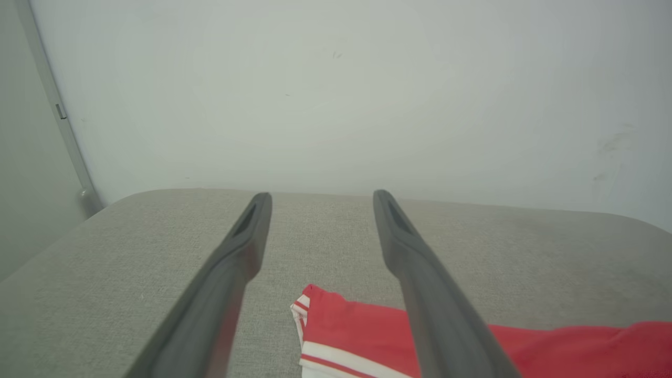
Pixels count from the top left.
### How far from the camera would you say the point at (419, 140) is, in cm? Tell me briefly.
Relative to the camera, the point at (419, 140) sits at a depth of 63.5 cm.

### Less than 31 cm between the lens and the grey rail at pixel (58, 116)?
no

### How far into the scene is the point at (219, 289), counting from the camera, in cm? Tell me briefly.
Seen from the camera, the point at (219, 289) lies at a depth of 6.4 cm.

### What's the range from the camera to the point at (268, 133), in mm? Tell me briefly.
Looking through the camera, the point at (268, 133) is about 631 mm away.

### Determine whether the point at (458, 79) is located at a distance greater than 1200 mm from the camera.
no

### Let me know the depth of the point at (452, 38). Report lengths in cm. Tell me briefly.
In this image, the depth of the point at (452, 38) is roughly 54.0 cm.

